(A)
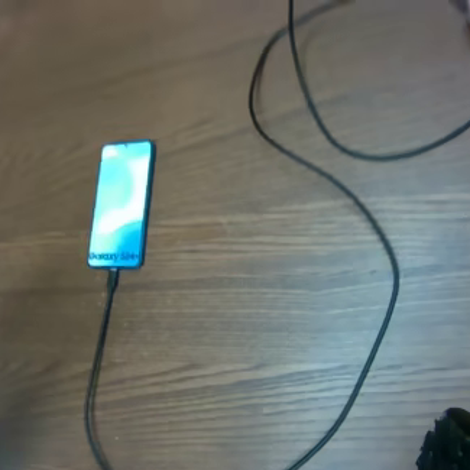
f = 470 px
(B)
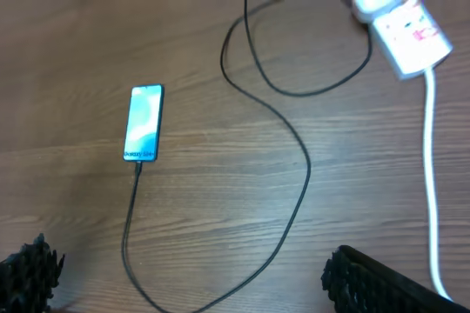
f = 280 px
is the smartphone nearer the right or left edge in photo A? Left
